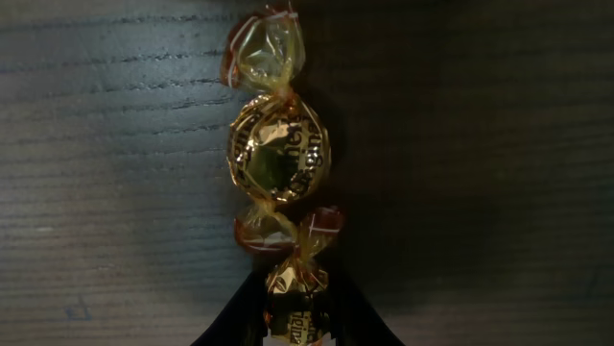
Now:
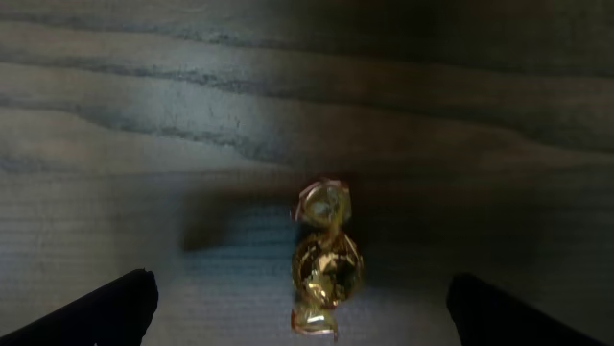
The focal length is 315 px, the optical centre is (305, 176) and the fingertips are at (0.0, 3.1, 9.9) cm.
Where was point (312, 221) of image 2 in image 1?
[252, 83]
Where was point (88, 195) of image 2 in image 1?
out of view
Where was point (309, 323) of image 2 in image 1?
[260, 235]
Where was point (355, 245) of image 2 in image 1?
[316, 114]
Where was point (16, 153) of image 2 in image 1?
out of view
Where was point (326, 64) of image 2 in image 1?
out of view
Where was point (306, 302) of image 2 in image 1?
[254, 204]
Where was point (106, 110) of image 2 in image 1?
out of view
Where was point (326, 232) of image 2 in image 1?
[271, 94]
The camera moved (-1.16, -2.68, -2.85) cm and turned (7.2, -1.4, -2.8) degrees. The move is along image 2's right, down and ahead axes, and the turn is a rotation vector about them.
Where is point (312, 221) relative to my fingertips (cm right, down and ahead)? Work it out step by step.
In image 1: (252, 83)
Lens distortion: small
With the camera's turn undone = (252, 83) rotated by (-7.2, 1.4, 2.8) degrees = (265, 123)
Shift in y = 123 - 221 = -98 px
Pixels from centre = 123 - 176 = -53 px
Depth = (focal length * move down - pixels from centre * move ahead) / shift = (315 * (-2.68) - (-53) * (-2.85)) / (-98) = (-844.2 - 151.05) / (-98) = -995.25 / (-98) = 10.2 cm
Right of the camera = (x - centre x) * depth / focal length = (312 - 305) * 10.2 / 315 = 0.2 cm
Down from the camera = (y - centre y) * depth / focal length = (221 - 176) * 10.2 / 315 = 1.5 cm
Offset = (right, down, depth) - fingertips = (0.2, 1.5, 10.2) - (0.0, 3.1, 9.9) = (0.2, -1.6, 0.3) cm
Between the fingers? maybe
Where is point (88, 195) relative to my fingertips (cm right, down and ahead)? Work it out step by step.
In image 1: out of view, so can't triangulate
Depth by eye ~ 10.4 cm
Right of the camera = (x - centre x) * depth / focal length = (88 - 305) * 10.4 / 315 = -7.2 cm
Down from the camera = (y - centre y) * depth / focal length = (195 - 176) * 10.4 / 315 = 0.6 cm
Offset = (right, down, depth) - fingertips = (-7.2, 0.6, 10.4) - (0.0, 3.1, 9.9) = (-7.2, -2.5, 0.5) cm
Between the fingers? no
